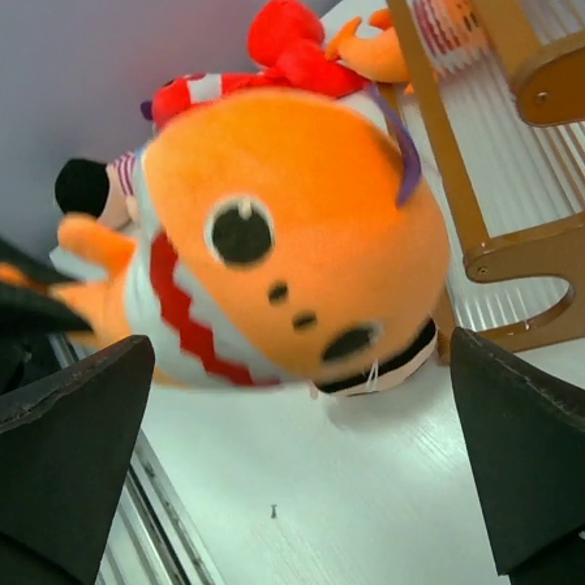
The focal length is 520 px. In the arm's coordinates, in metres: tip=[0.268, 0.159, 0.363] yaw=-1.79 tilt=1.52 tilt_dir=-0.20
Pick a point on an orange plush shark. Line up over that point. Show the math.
Orange plush shark: at (287, 258)
Spot straight below the gripper: (453, 541)
Gap right in the picture ~ -0.004 m
Gap up in the picture ~ 0.030 m
Picture right, in the arm's axes = (cos(yaw), sin(yaw)) = (cos(-1.79), sin(-1.79)) = (-0.217, -0.976)
Picture up, in the arm's axes = (-sin(yaw), cos(yaw)) = (0.976, -0.217)
Move = gap right * picture right + gap up * picture up = -0.004 * (-0.217, -0.976) + 0.030 * (0.976, -0.217) = (0.030, -0.003) m
Target = tip + move = (0.268, 0.159) + (0.030, -0.003) = (0.298, 0.156) m
Length of the move = sqrt(0.030**2 + (-0.003)**2) = 0.030 m
Lined up already (within 0.02 m)? 0.030 >= 0.02, so no
